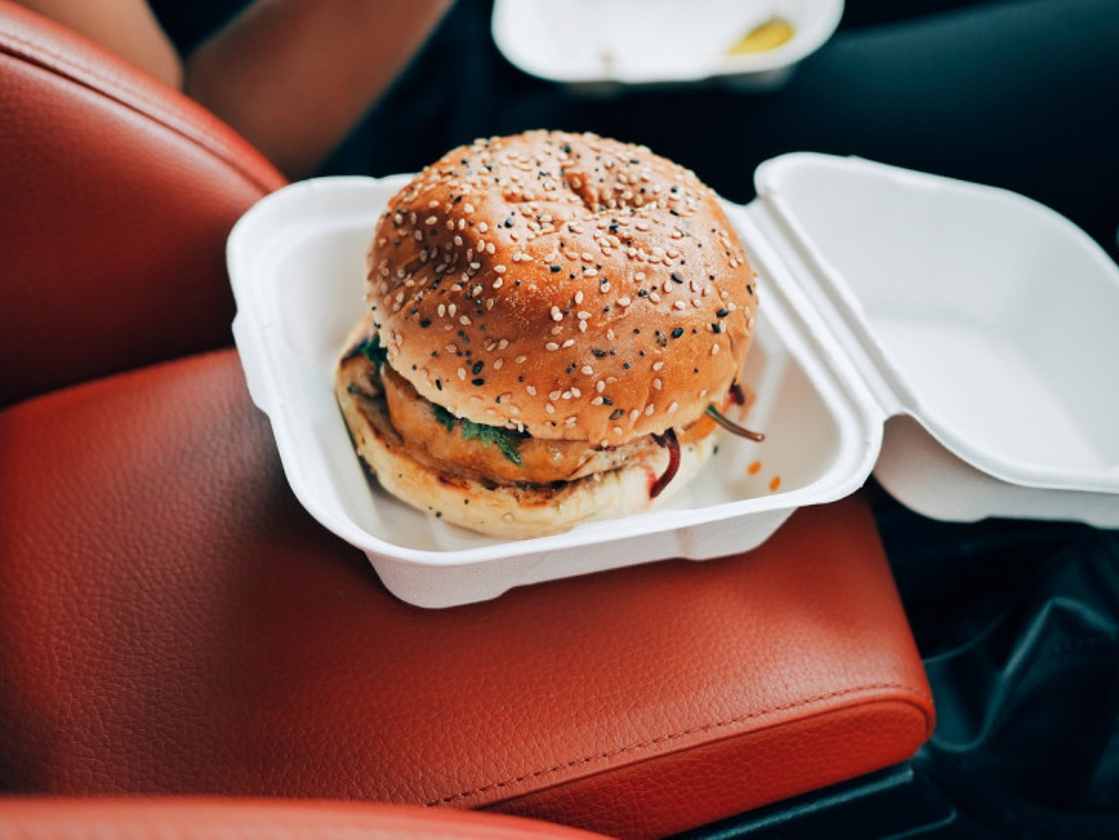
Set the gripper width for the burger: how wide is it, in mm? Digits only.
106

Measure the straight-line distance from the burger @ (547, 334) to the burger bottom bun @ (501, 499). Give it in mm. Digits only.
51

